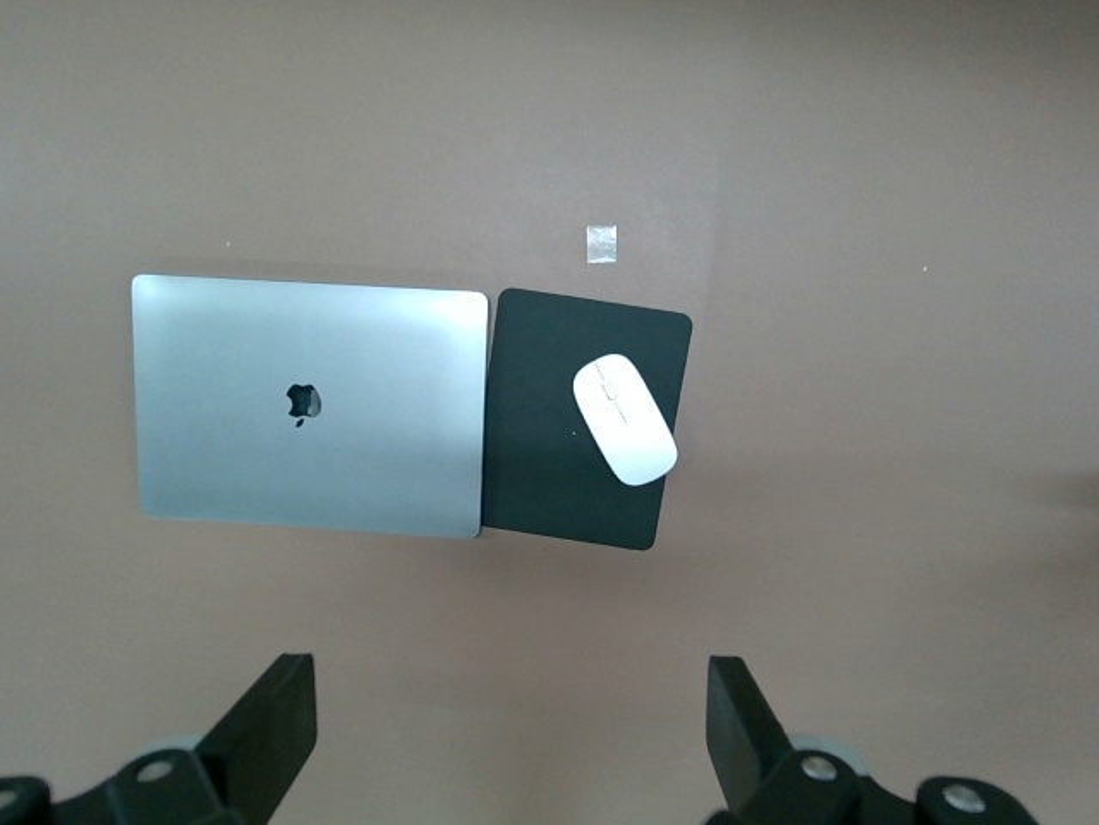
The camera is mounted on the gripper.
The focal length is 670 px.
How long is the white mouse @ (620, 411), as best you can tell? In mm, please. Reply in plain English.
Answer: The longest visible dimension of the white mouse @ (620, 411) is 107mm.
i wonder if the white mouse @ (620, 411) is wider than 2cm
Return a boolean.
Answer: true
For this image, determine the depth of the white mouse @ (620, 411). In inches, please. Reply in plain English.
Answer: The distance between the lens and the white mouse @ (620, 411) is 21.4in.
